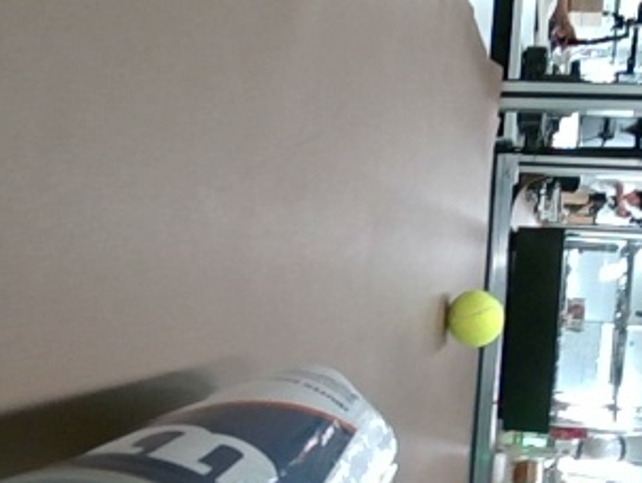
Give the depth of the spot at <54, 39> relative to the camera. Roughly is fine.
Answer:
Roughly 221 mm.
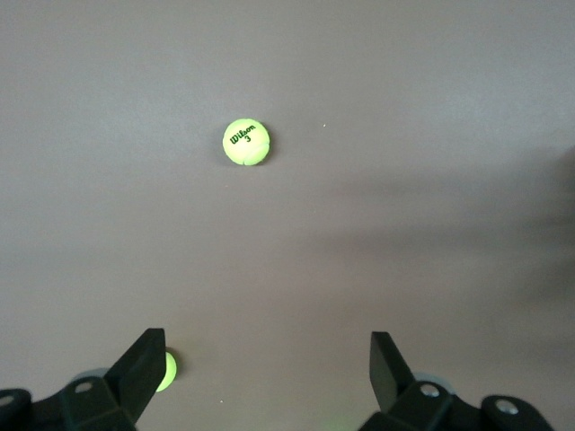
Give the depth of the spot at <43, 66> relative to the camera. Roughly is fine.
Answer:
Roughly 530 mm.
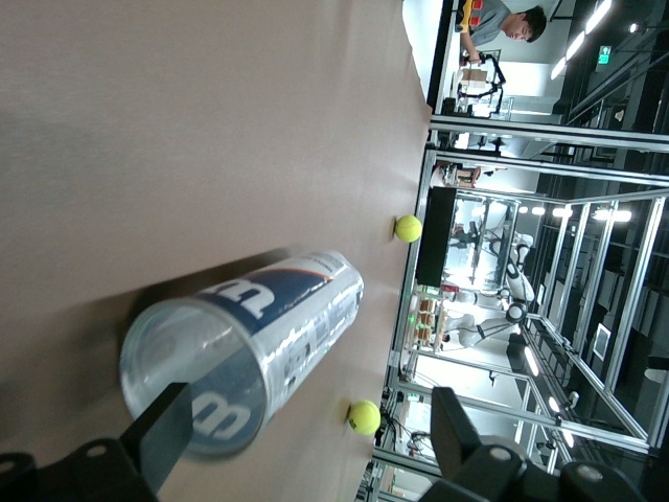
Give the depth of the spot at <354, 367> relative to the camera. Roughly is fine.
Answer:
Roughly 817 mm.
